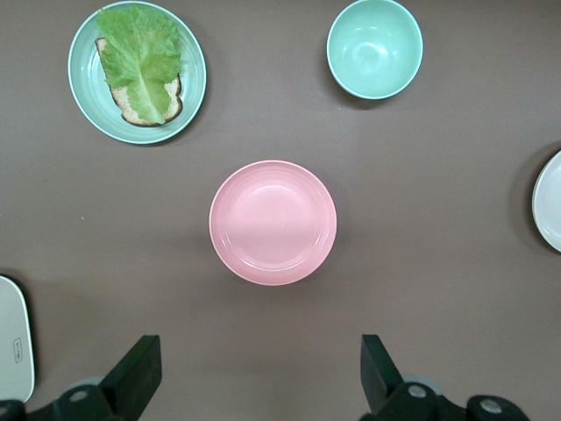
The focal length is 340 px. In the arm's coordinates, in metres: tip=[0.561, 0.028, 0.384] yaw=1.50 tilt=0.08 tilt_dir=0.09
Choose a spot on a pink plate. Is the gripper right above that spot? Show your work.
Pink plate: pixel (273, 218)
Where the gripper would land: (273, 211)
Gap right in the image: about 0.000 m
Gap up in the image: about -0.012 m
Image right, in the arm's axes = (cos(yaw), sin(yaw)) = (cos(1.50), sin(1.50)) = (0.071, 0.997)
Image up, in the arm's axes = (-sin(yaw), cos(yaw)) = (-0.997, 0.071)
Move = gap right * image right + gap up * image up = 0.000 * (0.071, 0.997) + (-0.012) * (-0.997, 0.071) = (0.012, -0.001) m
New position = tip + move = (0.561, 0.028) + (0.012, -0.001) = (0.573, 0.027) m
Distance to move = sqrt(0.012^2 + (-0.001)^2) = 0.012 m
Lined up (within 0.02 m)? 0.012 < 0.02, so yes
